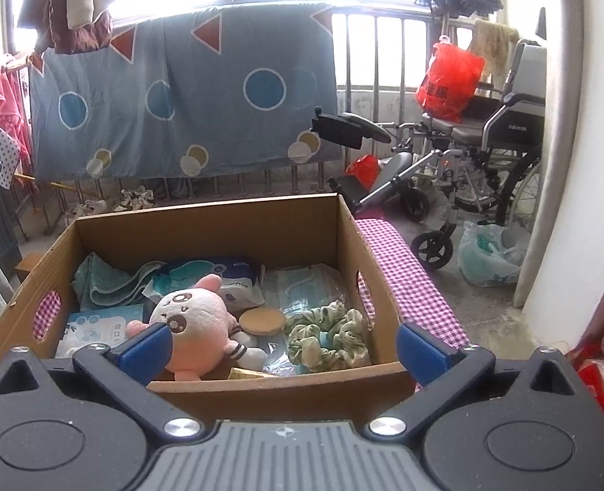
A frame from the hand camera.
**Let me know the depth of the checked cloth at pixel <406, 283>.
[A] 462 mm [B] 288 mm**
[A] 462 mm

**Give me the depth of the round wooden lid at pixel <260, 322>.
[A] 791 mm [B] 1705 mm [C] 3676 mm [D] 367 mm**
[D] 367 mm

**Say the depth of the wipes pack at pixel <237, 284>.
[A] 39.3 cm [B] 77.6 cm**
[A] 39.3 cm

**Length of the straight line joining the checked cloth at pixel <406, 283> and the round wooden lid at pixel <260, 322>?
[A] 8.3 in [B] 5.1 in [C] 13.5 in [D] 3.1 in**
[A] 8.3 in

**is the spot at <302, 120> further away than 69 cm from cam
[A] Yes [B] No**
[A] Yes

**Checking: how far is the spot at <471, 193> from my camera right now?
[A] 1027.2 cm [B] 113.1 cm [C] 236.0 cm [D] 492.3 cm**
[B] 113.1 cm

